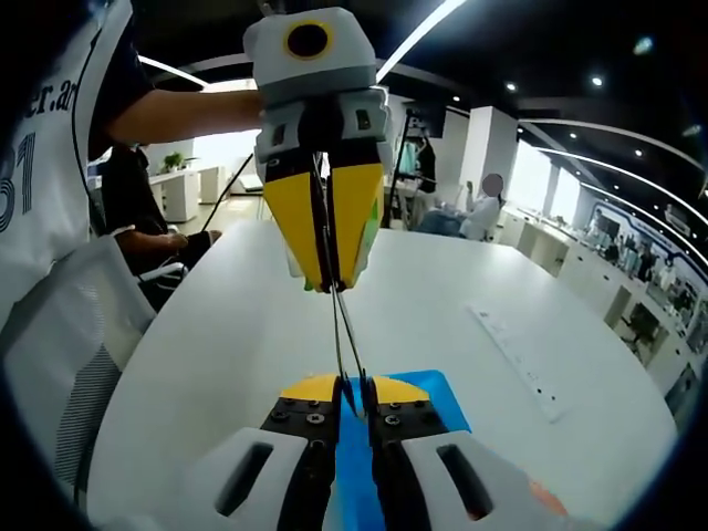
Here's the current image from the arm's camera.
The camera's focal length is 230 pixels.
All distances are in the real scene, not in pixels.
Between the spot at (263, 242) and the spot at (513, 239), how far is it?
112.5 inches.
Which one is closer up, the spot at (513, 239) or the spot at (408, 144)?
The spot at (408, 144).
The spot at (263, 242) nearer to the lens than the spot at (278, 311)? Yes or no?
No.
